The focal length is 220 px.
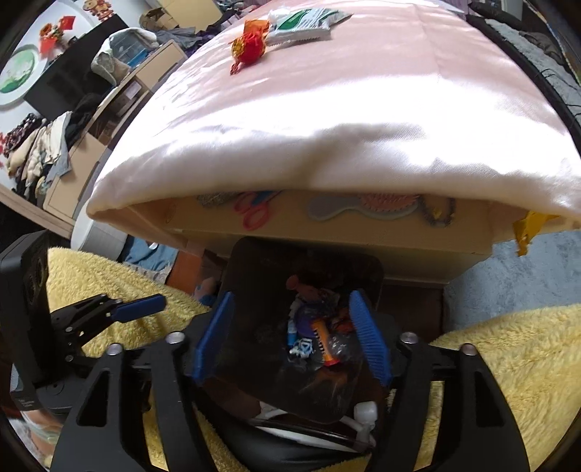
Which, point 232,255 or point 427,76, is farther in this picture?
point 232,255

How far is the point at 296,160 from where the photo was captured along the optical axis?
10.7 cm

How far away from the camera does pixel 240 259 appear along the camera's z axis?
28.6cm

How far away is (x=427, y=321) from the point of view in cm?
34.9

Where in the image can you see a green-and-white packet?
(305,20)

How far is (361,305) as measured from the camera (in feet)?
0.335

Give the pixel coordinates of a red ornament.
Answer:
(251,45)

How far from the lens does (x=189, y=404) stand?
0.162 feet

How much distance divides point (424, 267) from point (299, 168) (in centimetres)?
25.4

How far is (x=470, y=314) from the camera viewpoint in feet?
1.011

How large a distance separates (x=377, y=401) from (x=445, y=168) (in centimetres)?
41.2

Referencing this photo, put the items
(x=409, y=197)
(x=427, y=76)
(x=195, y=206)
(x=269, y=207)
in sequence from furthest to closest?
(x=195, y=206) > (x=269, y=207) > (x=409, y=197) > (x=427, y=76)

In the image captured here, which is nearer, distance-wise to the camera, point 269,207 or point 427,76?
point 427,76

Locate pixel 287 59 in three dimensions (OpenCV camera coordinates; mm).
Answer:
(-2, -154, 146)

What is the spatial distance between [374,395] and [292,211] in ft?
1.174

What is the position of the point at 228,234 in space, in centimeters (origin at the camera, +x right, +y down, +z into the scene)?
(-8.8, -0.6, 31.1)

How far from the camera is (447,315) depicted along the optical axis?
0.328m

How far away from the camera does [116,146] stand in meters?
0.262

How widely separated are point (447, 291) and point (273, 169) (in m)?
0.410
